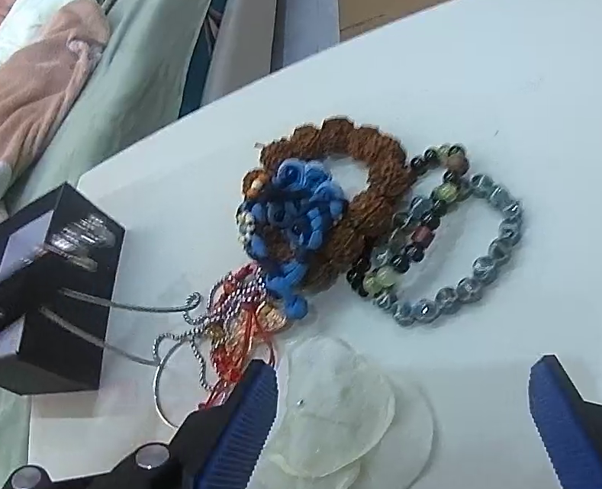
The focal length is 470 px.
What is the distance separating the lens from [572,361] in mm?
142

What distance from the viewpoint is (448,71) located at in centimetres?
23.9

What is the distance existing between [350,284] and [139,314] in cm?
14.0

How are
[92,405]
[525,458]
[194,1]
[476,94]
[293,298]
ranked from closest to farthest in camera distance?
[525,458]
[293,298]
[476,94]
[92,405]
[194,1]

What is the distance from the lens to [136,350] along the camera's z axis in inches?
10.19

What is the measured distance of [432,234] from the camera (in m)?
0.18

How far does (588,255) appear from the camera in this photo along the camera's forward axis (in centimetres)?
15.5

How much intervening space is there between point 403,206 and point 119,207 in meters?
0.23

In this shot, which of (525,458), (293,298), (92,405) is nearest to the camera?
(525,458)

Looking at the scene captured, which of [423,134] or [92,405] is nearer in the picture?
[423,134]

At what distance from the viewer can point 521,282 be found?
16.7cm

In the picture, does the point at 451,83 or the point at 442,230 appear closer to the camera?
the point at 442,230

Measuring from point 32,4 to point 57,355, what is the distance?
2.883 feet

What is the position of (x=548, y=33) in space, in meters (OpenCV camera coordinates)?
(0.132, -0.119, 0.215)

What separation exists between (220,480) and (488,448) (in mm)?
105

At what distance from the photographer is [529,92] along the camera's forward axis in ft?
0.67

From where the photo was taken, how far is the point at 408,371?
6.88 inches

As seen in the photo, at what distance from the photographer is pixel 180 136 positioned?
343 mm

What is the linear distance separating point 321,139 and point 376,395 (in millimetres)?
132

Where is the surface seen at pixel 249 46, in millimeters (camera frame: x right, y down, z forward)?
(-119, -402, 904)

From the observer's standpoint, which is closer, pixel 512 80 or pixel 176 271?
pixel 512 80

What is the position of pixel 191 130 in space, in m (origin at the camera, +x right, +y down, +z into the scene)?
(-0.084, -0.083, 0.337)

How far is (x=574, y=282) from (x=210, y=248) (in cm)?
19.0
